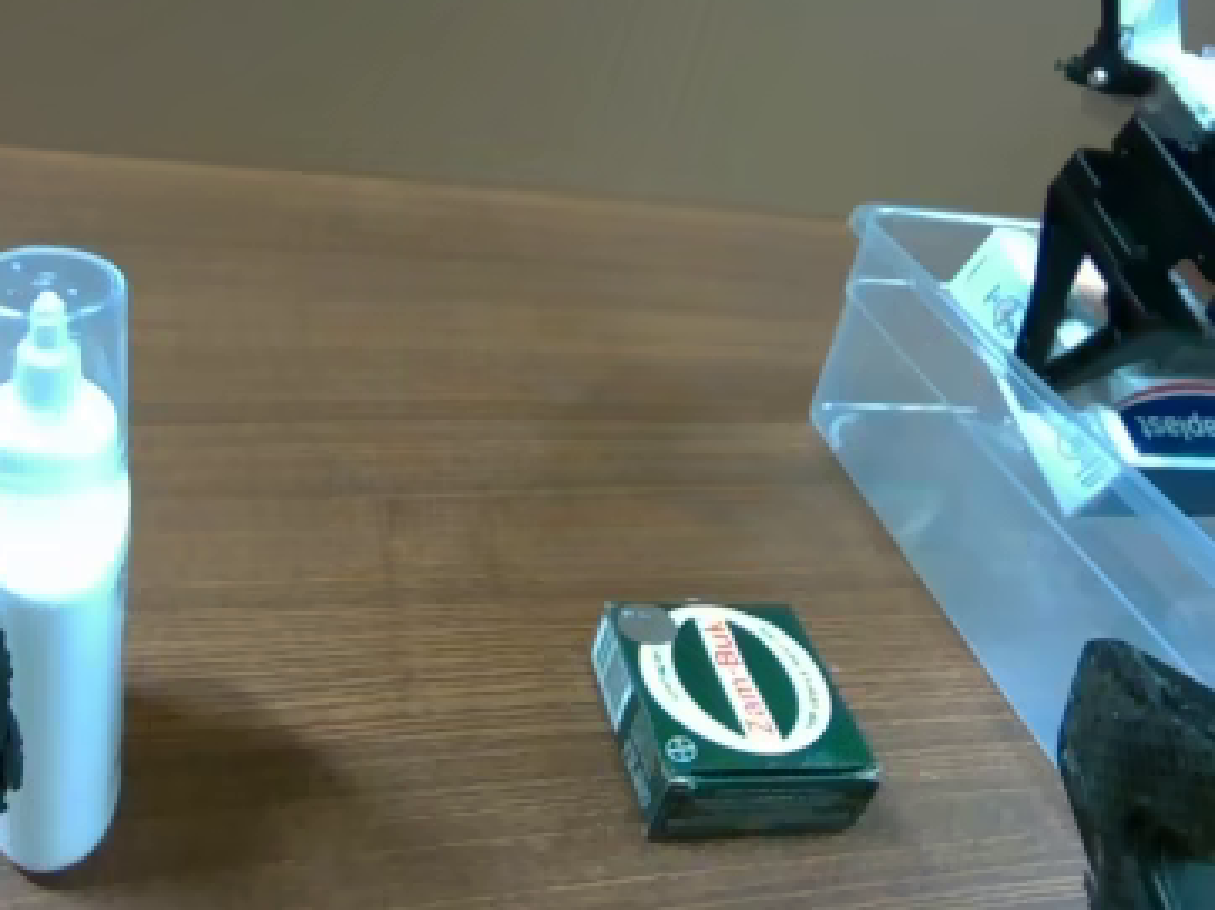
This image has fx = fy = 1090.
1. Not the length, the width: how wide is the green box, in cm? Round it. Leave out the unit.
7
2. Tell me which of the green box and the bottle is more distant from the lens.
green box
